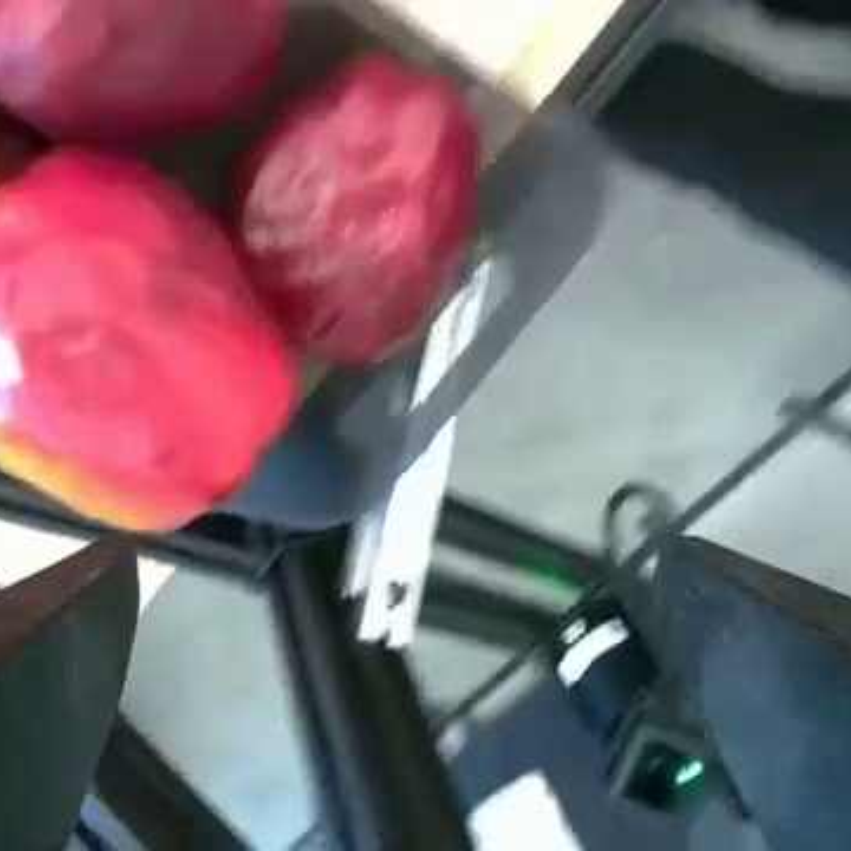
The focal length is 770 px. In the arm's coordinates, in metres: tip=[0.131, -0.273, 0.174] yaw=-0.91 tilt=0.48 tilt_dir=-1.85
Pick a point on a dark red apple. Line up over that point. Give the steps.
Dark red apple: at (355, 228)
Where the gripper would land: (226, 192)
Error right in the image ≈ 0.029 m
Error up in the image ≈ -0.006 m
Image right, in the arm's axes = (cos(yaw), sin(yaw)) = (cos(-0.91), sin(-0.91)) = (0.614, -0.790)
Image up, in the arm's axes = (-sin(yaw), cos(yaw)) = (0.790, 0.614)
Move = error right × image right + error up × image up = 0.029 × (0.614, -0.790) + (-0.006) × (0.790, 0.614) = (0.013, -0.027) m
Goal = tip + move = (0.131, -0.273) + (0.013, -0.027) = (0.144, -0.300) m
Distance to move = √(0.013² + (-0.027)²) = 0.030 m
Lined up to begin with (within 0.02 m)? 0.030 ≥ 0.02, so no
